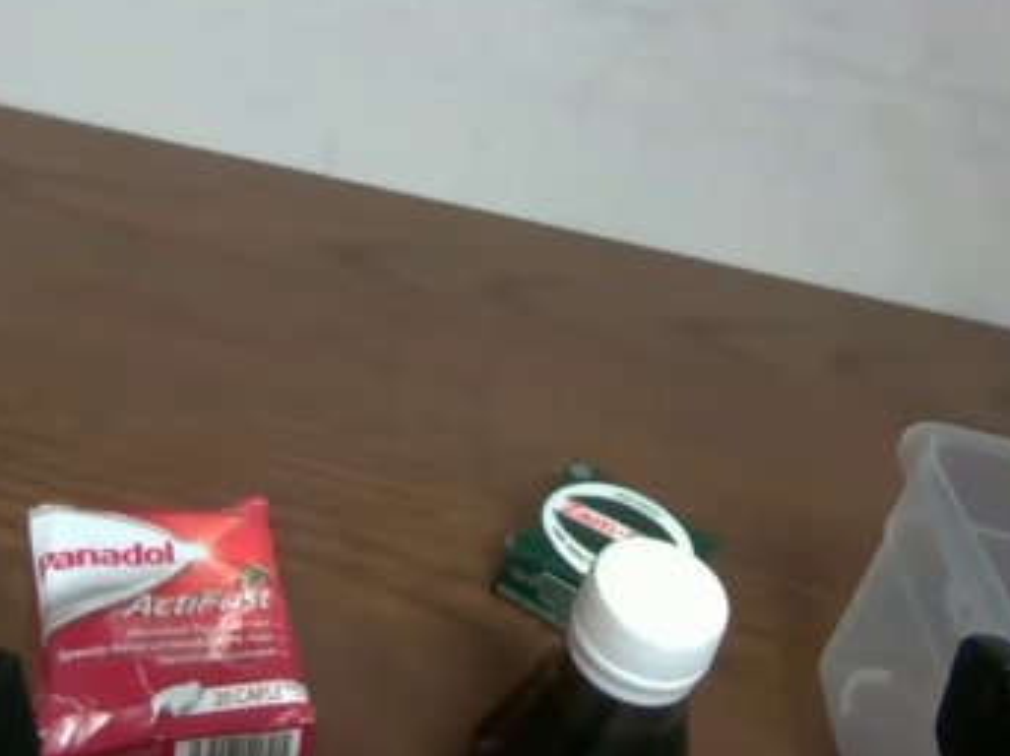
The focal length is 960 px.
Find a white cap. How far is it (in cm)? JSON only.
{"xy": [651, 600], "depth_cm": 19.5}
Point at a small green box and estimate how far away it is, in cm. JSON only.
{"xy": [598, 512], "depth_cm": 34.9}
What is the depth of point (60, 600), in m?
0.250
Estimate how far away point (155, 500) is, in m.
0.341
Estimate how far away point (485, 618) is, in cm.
33.1
